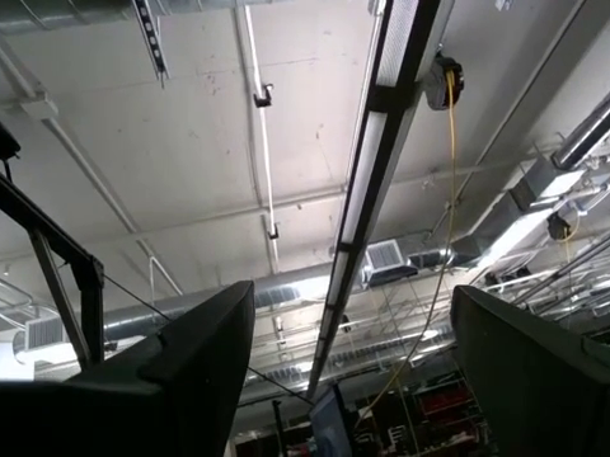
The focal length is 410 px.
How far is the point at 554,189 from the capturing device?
3675 mm

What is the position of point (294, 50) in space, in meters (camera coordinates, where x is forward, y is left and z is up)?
(2.251, 0.057, 0.973)

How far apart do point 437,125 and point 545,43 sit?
0.84m

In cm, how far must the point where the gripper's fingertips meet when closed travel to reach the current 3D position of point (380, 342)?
618.3

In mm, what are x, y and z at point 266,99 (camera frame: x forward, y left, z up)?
(2372, 220, 739)

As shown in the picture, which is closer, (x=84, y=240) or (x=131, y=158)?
(x=131, y=158)

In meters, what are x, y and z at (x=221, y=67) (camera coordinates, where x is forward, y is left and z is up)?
(2.231, 0.446, 0.865)

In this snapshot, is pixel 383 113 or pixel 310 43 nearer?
pixel 383 113

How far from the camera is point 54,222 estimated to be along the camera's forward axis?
78.4 cm

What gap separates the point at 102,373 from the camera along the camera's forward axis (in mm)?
61

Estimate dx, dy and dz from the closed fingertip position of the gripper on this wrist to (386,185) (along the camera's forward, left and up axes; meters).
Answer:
(1.828, -0.374, 0.219)

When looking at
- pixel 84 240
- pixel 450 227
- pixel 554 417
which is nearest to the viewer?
pixel 554 417

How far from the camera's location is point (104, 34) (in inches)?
76.06

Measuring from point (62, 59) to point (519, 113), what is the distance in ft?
10.14

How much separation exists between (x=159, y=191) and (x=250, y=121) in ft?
2.89

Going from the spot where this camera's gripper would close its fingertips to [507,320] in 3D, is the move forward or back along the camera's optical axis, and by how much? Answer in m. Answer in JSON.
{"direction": "back", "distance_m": 0.028}

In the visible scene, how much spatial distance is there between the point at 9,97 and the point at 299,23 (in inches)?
58.61

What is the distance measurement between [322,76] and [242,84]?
477 millimetres

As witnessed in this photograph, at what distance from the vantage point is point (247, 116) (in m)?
2.57

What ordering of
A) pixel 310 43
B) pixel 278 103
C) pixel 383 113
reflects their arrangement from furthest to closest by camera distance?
pixel 278 103
pixel 310 43
pixel 383 113

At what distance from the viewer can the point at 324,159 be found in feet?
10.14

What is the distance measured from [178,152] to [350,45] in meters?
1.26

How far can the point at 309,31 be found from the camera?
2.17 metres

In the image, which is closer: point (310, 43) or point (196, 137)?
point (310, 43)

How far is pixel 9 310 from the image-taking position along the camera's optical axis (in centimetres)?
369.1

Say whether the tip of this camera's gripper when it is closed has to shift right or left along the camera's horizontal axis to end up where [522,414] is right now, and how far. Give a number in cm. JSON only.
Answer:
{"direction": "right", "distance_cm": 2.7}

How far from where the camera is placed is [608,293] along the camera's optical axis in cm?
578.0
